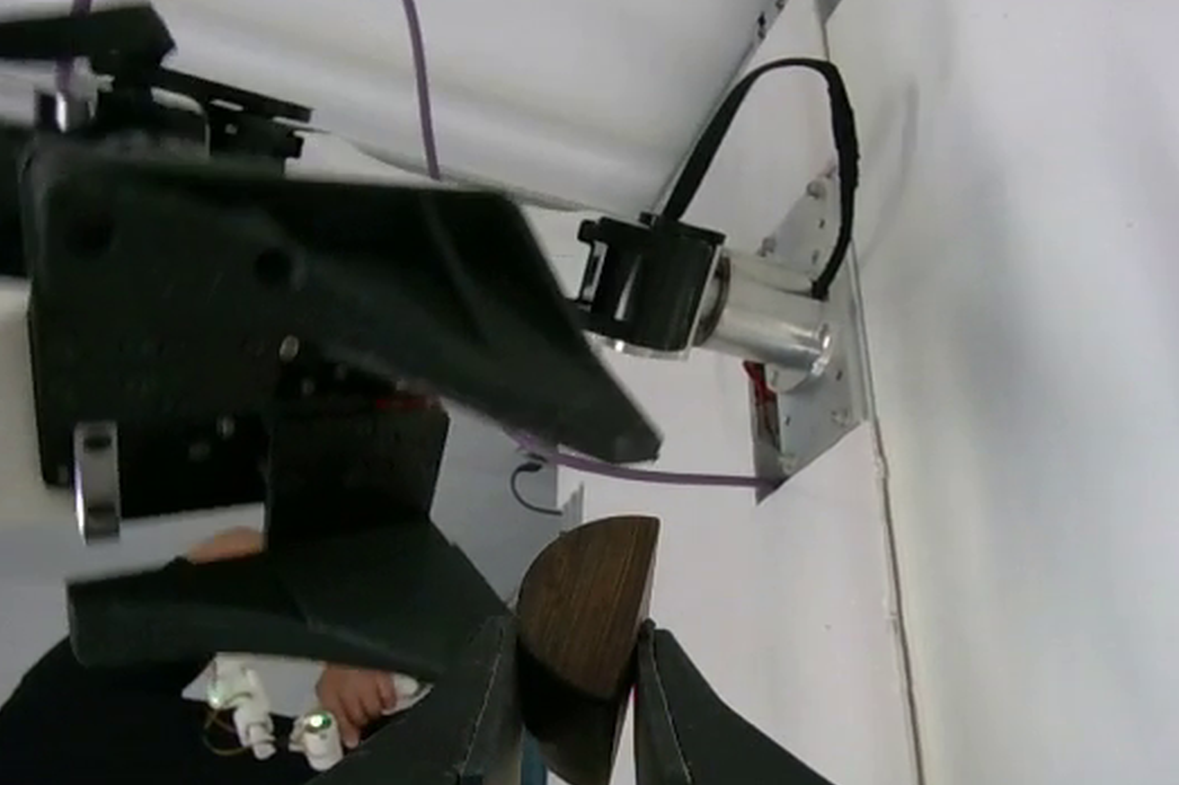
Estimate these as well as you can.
Operator: What's the dark brown half-round block's width?
Robot: Around 18 millimetres
Operator: How long would the dark brown half-round block be if I held it up to a ruler?
Robot: Around 38 millimetres
Operator: Need depth of the dark brown half-round block from the camera.
Robot: Around 130 millimetres
